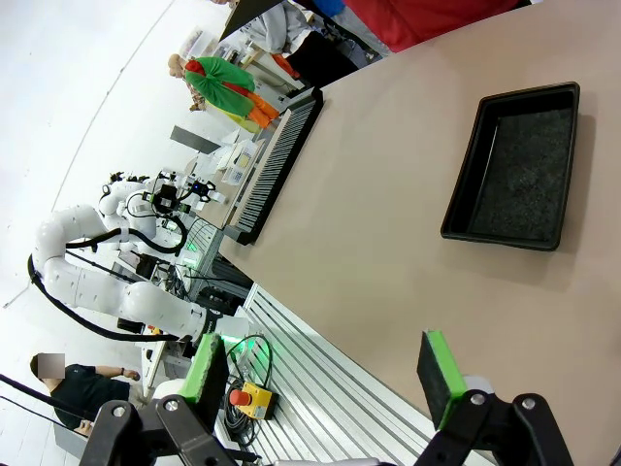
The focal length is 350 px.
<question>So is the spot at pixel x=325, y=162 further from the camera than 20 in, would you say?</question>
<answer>Yep.</answer>
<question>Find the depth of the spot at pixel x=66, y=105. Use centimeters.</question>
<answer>About 411.6 cm.</answer>
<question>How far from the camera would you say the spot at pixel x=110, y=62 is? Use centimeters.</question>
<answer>The camera is 428.6 cm from the spot at pixel x=110, y=62.</answer>
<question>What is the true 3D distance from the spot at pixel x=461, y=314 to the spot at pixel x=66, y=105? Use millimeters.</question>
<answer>Somewhere around 5842 mm.</answer>
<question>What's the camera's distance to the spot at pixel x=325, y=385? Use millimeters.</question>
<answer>It's about 674 mm away.</answer>
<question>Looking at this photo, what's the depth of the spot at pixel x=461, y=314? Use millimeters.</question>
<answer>Roughly 324 mm from the viewpoint.</answer>
